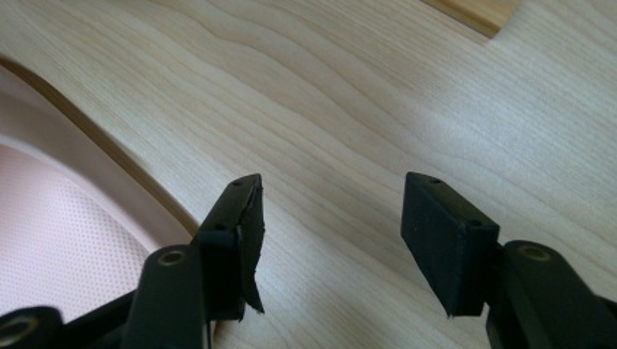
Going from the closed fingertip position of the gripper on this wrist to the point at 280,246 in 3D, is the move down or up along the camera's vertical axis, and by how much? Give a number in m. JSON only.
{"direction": "down", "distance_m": 0.030}

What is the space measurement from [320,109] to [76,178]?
11.8 centimetres

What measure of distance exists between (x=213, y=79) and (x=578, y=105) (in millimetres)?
183

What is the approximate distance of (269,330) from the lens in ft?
0.506

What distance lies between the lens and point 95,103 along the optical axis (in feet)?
0.591

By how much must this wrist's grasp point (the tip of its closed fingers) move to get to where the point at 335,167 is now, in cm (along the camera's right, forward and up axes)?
(0.5, 4.7, 1.0)

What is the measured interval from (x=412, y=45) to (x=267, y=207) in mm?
111

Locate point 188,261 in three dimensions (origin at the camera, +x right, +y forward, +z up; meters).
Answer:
(-0.025, 0.065, -0.018)

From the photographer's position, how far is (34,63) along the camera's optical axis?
0.188m

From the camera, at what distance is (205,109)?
0.171 metres

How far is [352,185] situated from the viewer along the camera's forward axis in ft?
0.516

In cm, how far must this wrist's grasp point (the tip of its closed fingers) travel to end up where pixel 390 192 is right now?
5.3

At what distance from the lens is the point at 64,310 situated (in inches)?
5.42

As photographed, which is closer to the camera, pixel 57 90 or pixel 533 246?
pixel 533 246

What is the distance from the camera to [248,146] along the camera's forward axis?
16.6cm

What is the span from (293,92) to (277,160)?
0.037 metres

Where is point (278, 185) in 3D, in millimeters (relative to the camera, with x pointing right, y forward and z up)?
(-15, 162, -6)

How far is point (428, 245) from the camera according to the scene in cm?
8.4

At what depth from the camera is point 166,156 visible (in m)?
0.171

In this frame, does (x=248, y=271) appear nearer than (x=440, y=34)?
Yes

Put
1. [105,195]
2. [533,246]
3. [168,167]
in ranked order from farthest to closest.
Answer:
[168,167] > [105,195] > [533,246]

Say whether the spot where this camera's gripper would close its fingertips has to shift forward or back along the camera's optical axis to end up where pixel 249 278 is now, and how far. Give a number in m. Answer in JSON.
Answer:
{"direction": "back", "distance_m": 0.035}

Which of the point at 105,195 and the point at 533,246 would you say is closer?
the point at 533,246

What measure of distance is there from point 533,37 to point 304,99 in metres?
0.117

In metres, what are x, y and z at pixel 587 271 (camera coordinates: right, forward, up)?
(0.125, 0.141, -0.044)

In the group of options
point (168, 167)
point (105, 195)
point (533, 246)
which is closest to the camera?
point (533, 246)

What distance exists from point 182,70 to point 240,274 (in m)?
0.143
